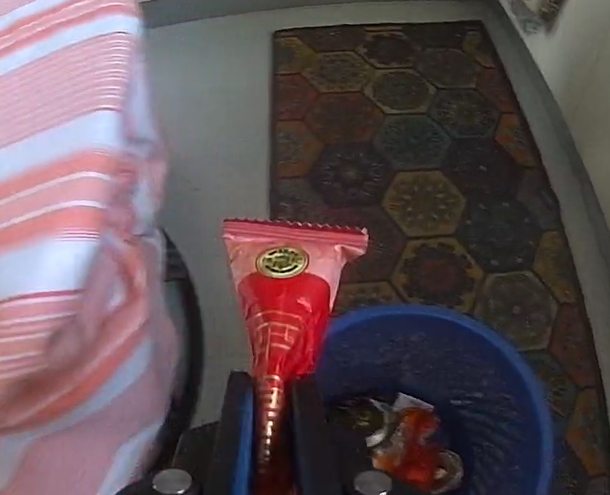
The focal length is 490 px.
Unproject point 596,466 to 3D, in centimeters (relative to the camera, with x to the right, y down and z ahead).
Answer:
(39.1, 28.5, 51.4)

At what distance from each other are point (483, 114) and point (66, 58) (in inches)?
28.45

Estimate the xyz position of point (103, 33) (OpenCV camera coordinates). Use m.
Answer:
(-0.137, -0.150, 0.293)

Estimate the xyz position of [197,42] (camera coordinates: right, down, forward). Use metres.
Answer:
(-0.224, -0.443, 0.967)

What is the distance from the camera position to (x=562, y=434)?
543 millimetres

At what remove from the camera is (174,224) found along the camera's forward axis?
0.750 m

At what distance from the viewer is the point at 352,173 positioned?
0.768 m

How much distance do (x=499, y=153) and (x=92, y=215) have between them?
707 millimetres

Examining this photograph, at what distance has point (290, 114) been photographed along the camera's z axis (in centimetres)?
84.1

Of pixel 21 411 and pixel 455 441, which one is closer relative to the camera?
pixel 21 411

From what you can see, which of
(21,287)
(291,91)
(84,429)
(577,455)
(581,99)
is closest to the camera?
(21,287)

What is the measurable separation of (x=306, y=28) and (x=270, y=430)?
0.999 m

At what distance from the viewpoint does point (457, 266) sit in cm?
67.5

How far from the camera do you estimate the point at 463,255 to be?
0.682 metres

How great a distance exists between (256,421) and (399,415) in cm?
46.9

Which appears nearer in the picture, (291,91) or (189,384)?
(189,384)

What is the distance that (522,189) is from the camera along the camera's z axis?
2.394 ft

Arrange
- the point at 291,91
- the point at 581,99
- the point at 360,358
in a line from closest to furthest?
the point at 360,358, the point at 581,99, the point at 291,91

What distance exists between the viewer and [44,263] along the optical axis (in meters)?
0.208

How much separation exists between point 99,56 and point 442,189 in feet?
1.896

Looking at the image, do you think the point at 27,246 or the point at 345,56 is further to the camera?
the point at 345,56

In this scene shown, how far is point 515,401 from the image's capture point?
0.377m

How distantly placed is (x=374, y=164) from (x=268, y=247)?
66.7 cm
